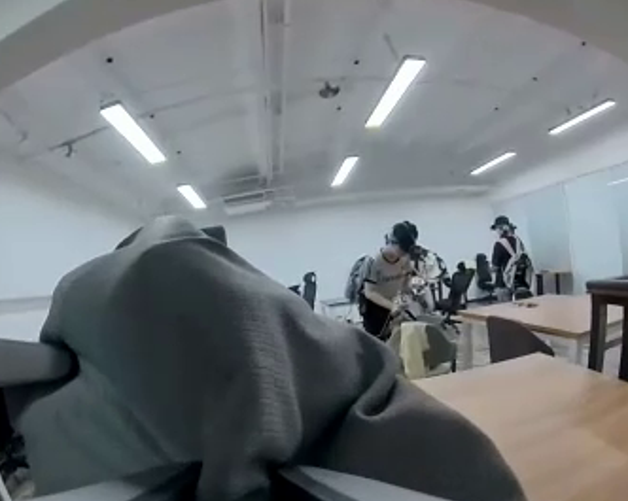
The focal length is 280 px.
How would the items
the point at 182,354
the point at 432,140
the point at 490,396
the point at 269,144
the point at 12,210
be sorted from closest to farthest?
the point at 182,354, the point at 490,396, the point at 12,210, the point at 269,144, the point at 432,140

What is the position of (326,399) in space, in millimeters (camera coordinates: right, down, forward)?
(7, 60, 108)

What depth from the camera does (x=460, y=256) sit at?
22.125 feet

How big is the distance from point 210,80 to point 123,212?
3420 mm

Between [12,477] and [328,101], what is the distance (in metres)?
5.81

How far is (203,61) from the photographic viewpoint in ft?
9.14

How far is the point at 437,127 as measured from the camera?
5695 millimetres

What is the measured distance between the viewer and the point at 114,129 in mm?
3174

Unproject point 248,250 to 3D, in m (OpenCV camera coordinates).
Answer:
(-1.370, -0.024, 6.039)

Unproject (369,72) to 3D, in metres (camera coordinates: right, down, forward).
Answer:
(0.838, -2.460, 3.924)

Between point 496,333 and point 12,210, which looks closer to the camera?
point 496,333

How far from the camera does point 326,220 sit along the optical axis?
255.02 inches

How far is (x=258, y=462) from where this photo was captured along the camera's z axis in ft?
0.26

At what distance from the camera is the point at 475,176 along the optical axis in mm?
7246

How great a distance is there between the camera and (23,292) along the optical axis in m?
2.23

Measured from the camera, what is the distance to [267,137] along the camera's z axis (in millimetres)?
4728

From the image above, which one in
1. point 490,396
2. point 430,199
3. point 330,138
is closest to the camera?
point 490,396

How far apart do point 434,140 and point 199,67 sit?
16.505 feet

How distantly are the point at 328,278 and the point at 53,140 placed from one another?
5.38 m

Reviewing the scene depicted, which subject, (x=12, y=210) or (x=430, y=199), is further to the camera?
(x=430, y=199)

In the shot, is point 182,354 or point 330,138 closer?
point 182,354

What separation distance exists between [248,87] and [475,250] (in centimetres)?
599.5

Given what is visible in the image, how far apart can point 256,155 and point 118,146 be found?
98.91 inches
